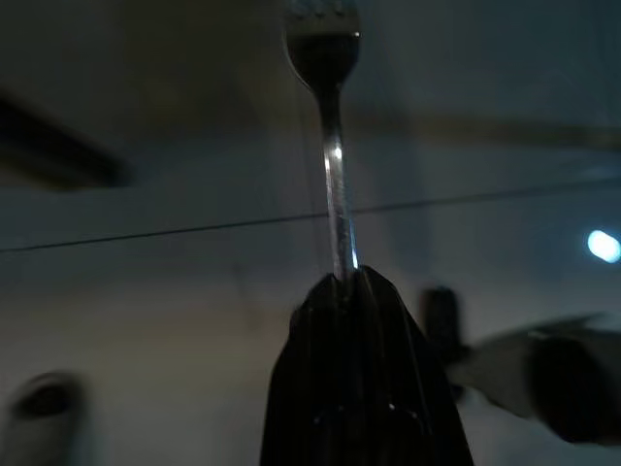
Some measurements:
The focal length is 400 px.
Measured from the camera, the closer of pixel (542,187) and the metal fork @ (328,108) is the metal fork @ (328,108).
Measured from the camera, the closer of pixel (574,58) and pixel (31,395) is pixel (31,395).
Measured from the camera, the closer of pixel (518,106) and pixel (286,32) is pixel (286,32).
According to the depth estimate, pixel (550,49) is 78 centimeters from the camera.
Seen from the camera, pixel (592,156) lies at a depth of 77 centimeters.
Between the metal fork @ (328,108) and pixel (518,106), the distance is 78 centimeters.
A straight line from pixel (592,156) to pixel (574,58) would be 20 centimeters long.
